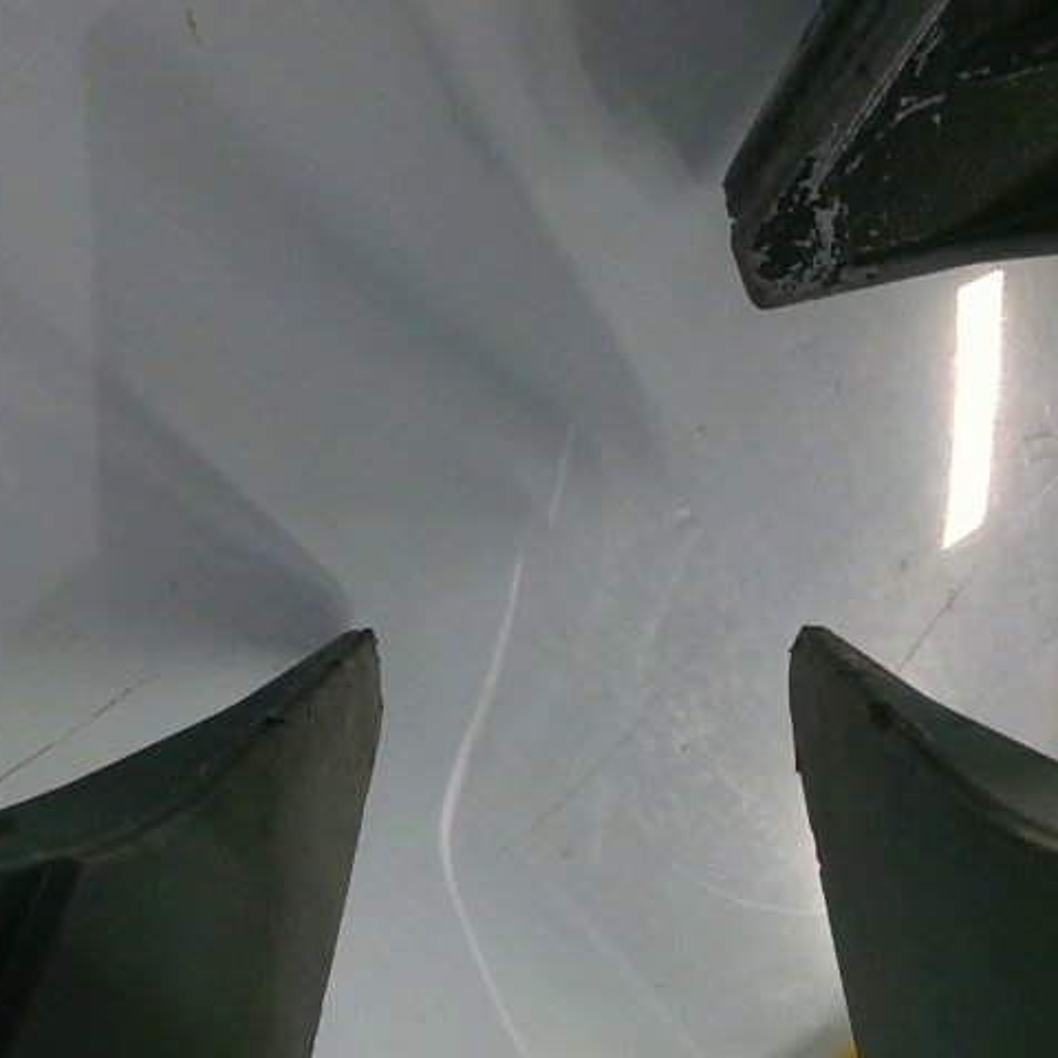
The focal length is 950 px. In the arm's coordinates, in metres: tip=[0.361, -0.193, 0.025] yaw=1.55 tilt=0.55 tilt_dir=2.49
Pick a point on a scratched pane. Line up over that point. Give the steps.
Scratched pane: at (640, 441)
Where the gripper would land: (550, 604)
Gap right in the picture ≈ 0.016 m
Gap up in the picture ≈ 0.027 m
Picture right, in the arm's axes = (cos(yaw), sin(yaw)) = (cos(1.55), sin(1.55)) = (0.021, 1.000)
Picture up, in the arm's axes = (-sin(yaw), cos(yaw)) = (-1.000, 0.021)
Move = gap right × picture right + gap up × picture up = 0.016 × (0.021, 1.000) + 0.027 × (-1.000, 0.021) = (-0.027, 0.017) m
New position = tip + move = (0.361, -0.193) + (-0.027, 0.017) = (0.334, -0.176) m
Distance to move = √((-0.027)² + 0.017²) = 0.032 m
Lined up to begin with (within 0.02 m)? 0.032 ≥ 0.02, so no
